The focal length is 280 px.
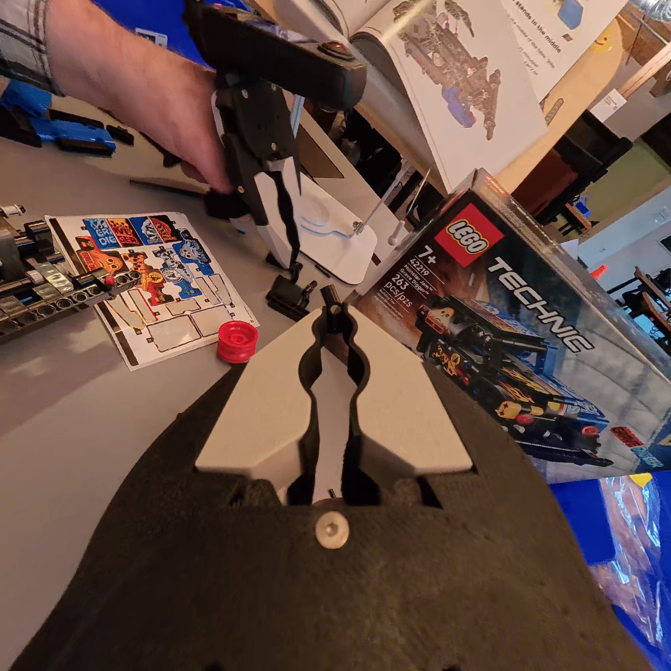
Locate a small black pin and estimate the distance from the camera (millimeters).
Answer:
(329, 292), 147 millimeters

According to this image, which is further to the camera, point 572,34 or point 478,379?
point 572,34

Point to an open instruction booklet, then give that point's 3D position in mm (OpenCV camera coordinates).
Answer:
[454,72], at (101, -224, 240)

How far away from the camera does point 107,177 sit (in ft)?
0.866

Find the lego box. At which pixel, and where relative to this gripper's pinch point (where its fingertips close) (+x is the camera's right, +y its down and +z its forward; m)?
(508, 326), offset (0.124, 0.009, 0.050)

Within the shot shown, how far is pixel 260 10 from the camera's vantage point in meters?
0.259

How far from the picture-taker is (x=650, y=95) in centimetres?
445.8

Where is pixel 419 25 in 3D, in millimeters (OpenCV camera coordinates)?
(67, -250, 227)

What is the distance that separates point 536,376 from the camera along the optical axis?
214mm

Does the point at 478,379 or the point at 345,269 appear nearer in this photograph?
the point at 478,379

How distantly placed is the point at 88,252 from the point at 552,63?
450 mm

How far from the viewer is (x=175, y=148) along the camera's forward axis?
9.26 inches

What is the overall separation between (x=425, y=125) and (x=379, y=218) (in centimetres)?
29.1

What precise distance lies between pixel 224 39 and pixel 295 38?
0.159ft

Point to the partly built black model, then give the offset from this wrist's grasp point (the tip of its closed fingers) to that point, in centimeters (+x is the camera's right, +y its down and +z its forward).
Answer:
(36,286), offset (-16.6, -1.2, 0.3)

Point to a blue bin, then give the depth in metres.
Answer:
(635,545), 0.275 metres

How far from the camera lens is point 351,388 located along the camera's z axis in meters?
0.290

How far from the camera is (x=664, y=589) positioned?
0.306 m

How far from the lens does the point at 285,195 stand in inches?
11.17

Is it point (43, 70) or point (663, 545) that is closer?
point (43, 70)

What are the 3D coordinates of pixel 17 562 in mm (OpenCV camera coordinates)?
(-150, 107, 133)

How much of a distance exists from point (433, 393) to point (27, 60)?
0.339 metres
